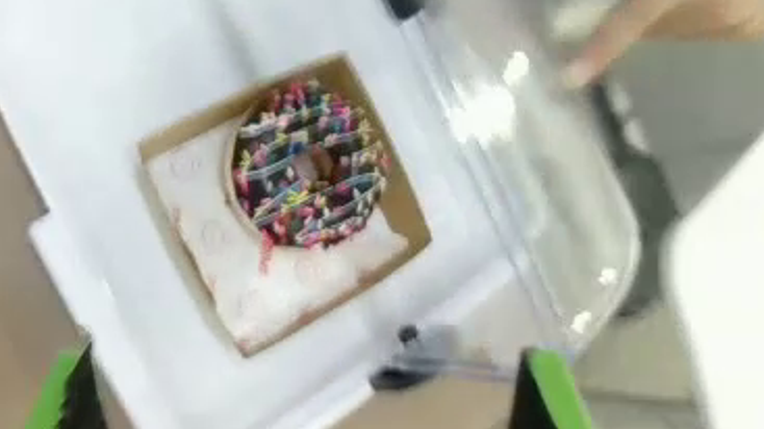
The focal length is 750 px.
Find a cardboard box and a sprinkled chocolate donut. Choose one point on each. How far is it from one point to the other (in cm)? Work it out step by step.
Cardboard box: pixel (400, 205), depth ≈ 45.3 cm
Sprinkled chocolate donut: pixel (307, 153), depth ≈ 42.5 cm
Difference in the image plane ≈ 6.5 cm
Depth difference = 45.3 − 42.5 = 2.8 cm
Total distance = √(difference in the image plane² + depth difference²) = √(6.5² + 2.8²) = 7.1 cm
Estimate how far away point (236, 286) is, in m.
0.42
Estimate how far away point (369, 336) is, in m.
0.45
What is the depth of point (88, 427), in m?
0.13
